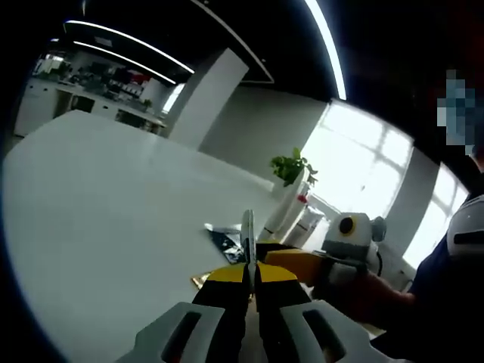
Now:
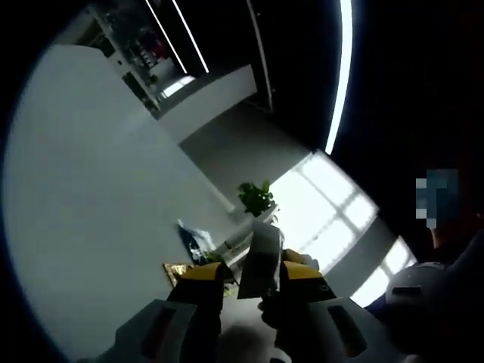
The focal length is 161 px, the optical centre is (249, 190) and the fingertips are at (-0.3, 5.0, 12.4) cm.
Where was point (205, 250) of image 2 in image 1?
[241, 246]
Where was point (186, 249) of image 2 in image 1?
[219, 251]
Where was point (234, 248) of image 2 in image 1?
[276, 231]
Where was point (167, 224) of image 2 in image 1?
[193, 232]
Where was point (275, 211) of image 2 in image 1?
[308, 175]
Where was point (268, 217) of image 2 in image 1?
[301, 184]
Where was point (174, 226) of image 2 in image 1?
[201, 232]
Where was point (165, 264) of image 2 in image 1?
[193, 278]
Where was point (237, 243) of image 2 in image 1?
[277, 224]
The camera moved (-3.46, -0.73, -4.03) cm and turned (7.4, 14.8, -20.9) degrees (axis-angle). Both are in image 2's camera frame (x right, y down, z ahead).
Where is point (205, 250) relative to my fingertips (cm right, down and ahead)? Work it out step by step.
Same point in image 1: (241, 246)
Lens distortion: too large to triangulate
Depth by eye ≈ 29.8 cm
Right of the camera ≈ -8.9 cm
Down from the camera ≈ 12.1 cm
Offset = (right, down, depth) - fingertips = (-8.9, 12.1, 29.8) - (-0.3, 5.0, 12.4) = (-8.6, 7.1, 17.4) cm
Between the fingers? no
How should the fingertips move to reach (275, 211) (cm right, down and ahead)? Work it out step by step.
Same point in image 1: (308, 175)
Lens distortion: too large to triangulate
Depth by eye ≈ 36.7 cm
Right of the camera ≈ 6.1 cm
Down from the camera ≈ 4.8 cm
Offset = (right, down, depth) - fingertips = (6.1, 4.8, 36.7) - (-0.3, 5.0, 12.4) = (6.4, -0.2, 24.3) cm
Between the fingers? no
